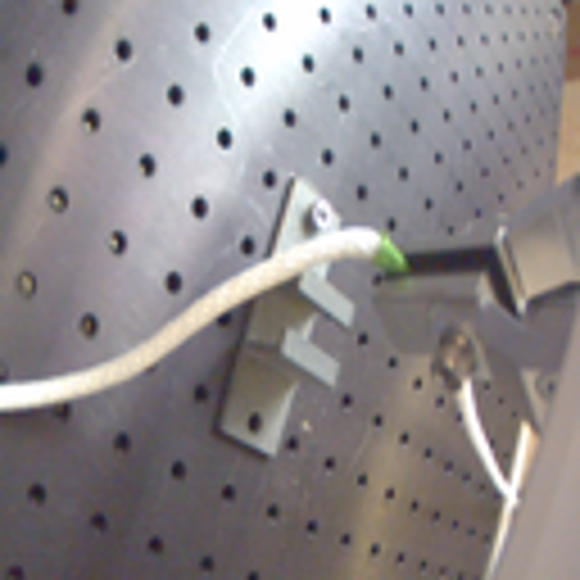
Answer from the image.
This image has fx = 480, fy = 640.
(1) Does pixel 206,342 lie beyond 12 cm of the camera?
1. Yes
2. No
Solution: 1
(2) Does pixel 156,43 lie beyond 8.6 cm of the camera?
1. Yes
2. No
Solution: 1
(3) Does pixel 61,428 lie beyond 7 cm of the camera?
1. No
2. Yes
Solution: 2
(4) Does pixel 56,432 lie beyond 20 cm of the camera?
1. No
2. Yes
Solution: 1
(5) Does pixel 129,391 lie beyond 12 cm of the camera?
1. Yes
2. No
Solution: 1
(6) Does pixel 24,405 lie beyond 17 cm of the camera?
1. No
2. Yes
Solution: 1
